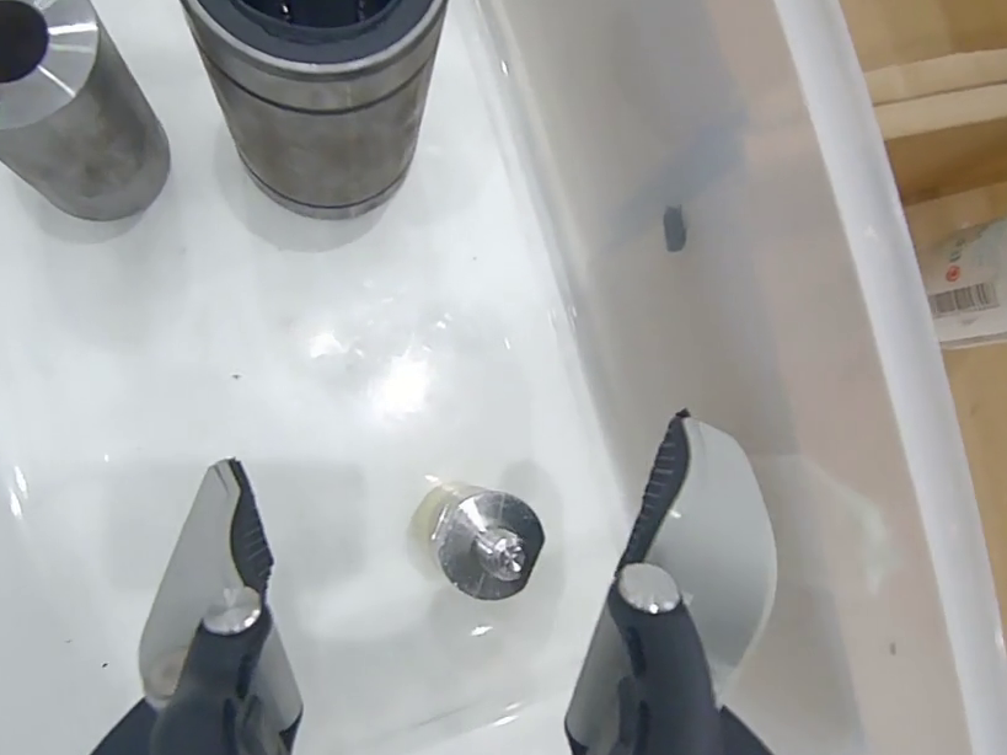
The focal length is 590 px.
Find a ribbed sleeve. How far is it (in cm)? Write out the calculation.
Location: (312, 38)
Opposite edges: (188, 22), (443, 22)
Span in the image = 443 - 188 = 255 px
Actual span ~ 4.5 cm
Depth = focal length * actual span / span in the image = 590 * 4.5 / 255 = 10.4 cm
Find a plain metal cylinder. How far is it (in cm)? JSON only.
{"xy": [33, 95], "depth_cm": 11.2}
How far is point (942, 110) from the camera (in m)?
0.13
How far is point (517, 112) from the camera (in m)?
0.18
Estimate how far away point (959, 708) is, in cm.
9.7
